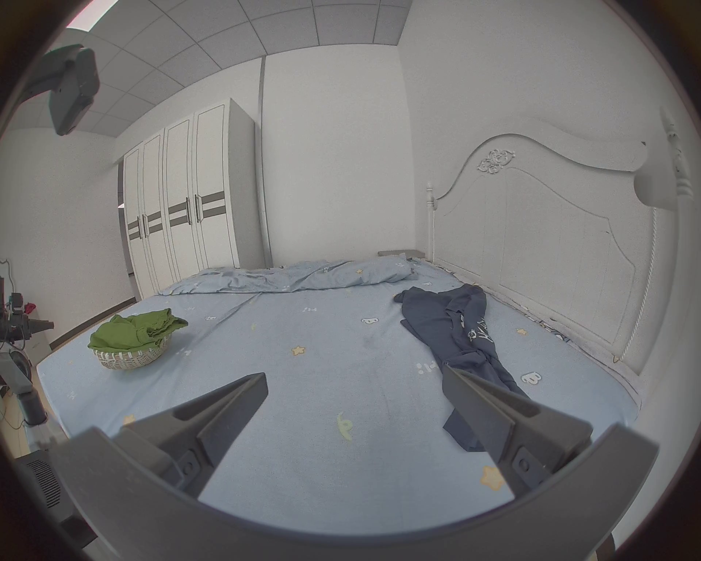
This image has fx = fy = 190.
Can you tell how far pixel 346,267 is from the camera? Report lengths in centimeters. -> That's 100.3 cm.
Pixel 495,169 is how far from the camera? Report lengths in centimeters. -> It's 57.7 cm away.
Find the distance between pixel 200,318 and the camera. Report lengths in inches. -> It's about 24.5 in away.
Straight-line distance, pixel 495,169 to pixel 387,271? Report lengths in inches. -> Roughly 26.6 in in a straight line.
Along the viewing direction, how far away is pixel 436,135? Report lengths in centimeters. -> Its depth is about 103.9 cm.
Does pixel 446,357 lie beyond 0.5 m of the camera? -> Nope
